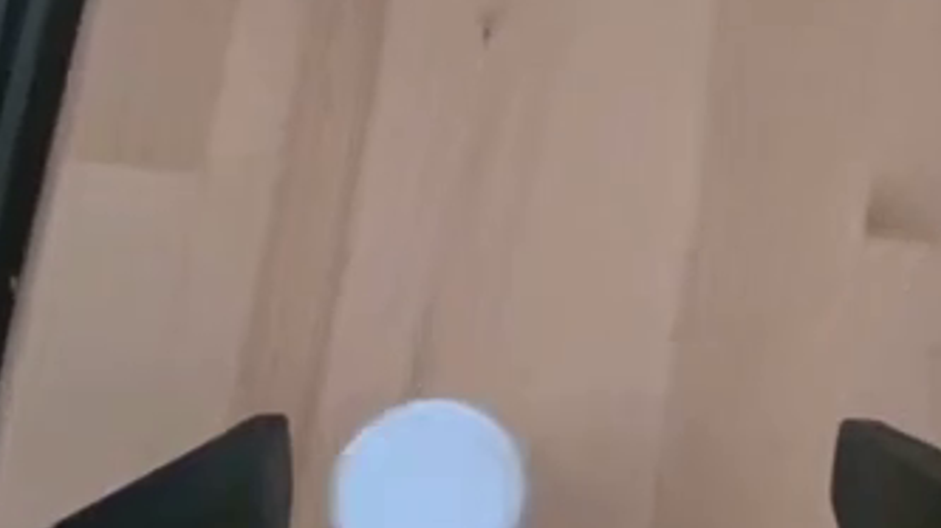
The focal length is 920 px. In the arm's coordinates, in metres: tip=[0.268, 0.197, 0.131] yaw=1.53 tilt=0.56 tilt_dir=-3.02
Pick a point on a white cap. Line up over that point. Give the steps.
White cap: pixel (428, 481)
Spot straight below the gripper: (568, 475)
Offset right in the image ≈ -0.028 m
Offset up in the image ≈ -0.002 m
Image right, in the arm's axes = (cos(yaw), sin(yaw)) = (cos(1.53), sin(1.53)) = (0.041, 0.999)
Image up, in the arm's axes = (-sin(yaw), cos(yaw)) = (-0.999, 0.041)
Move = offset right · image right + offset up · image up = -0.028 · (0.041, 0.999) + (-0.002) · (-0.999, 0.041) = (0.001, -0.028) m
Target = tip + move = (0.268, 0.197) + (0.001, -0.028) = (0.269, 0.169) m
Length of the move = √(0.001² + (-0.028)²) = 0.028 m
Lined up already (within 0.02 m)? 0.028 ≥ 0.02, so no
